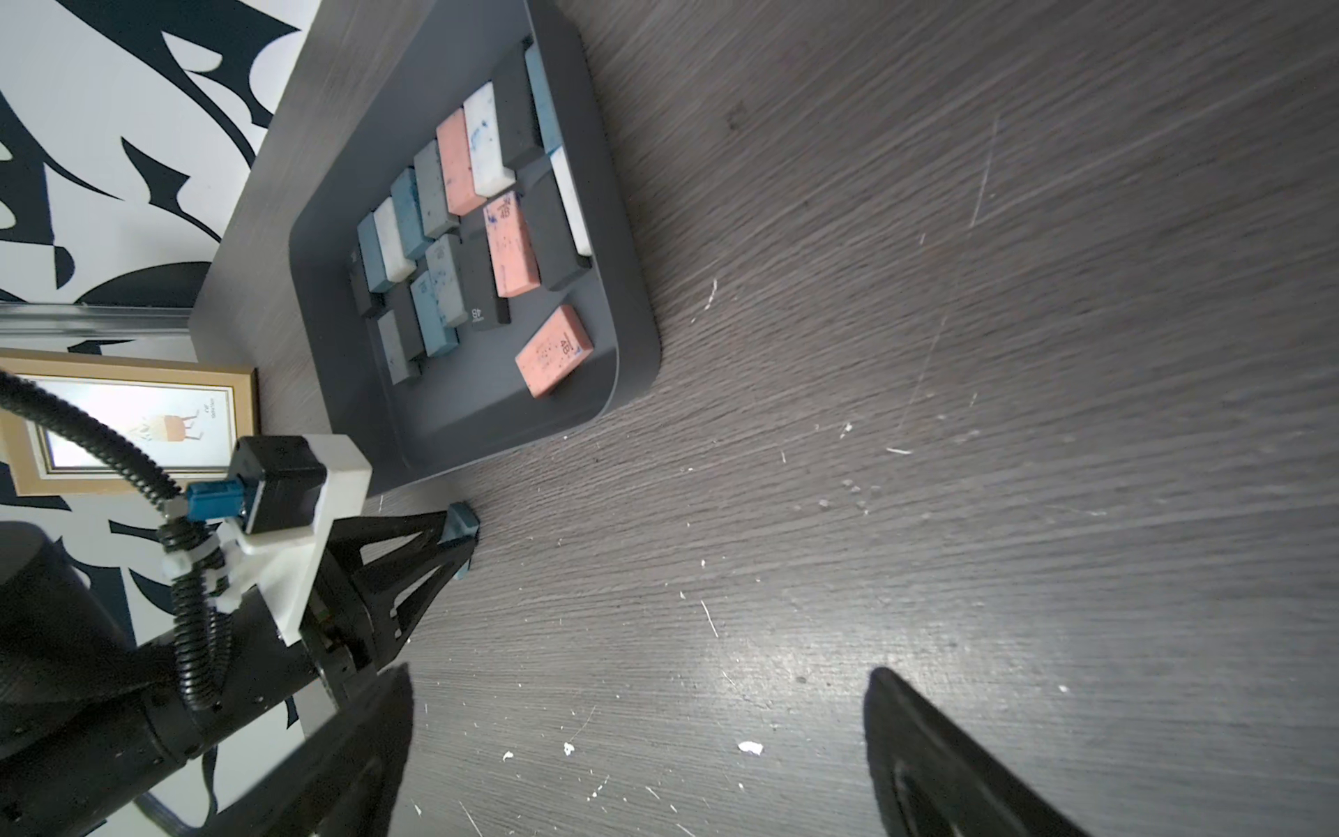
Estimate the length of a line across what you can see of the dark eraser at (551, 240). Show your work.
Real span ≈ 5.0 cm
Endpoints: (530, 187), (570, 284)
Span in pixels = √((570 − 530)² + (284 − 187)²) = 105 px
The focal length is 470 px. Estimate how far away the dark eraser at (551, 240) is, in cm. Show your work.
Distance from the camera = focal length × real span ÷ span in pixels = 470 × 5.0 ÷ 105 = 22.4 cm
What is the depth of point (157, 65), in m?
0.378
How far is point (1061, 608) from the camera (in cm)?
14.3
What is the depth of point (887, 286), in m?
0.159
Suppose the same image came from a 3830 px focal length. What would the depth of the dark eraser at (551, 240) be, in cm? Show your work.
Distance from the camera = focal length × real span ÷ span in pixels = 3830 × 5.0 ÷ 105 = 182.4 cm
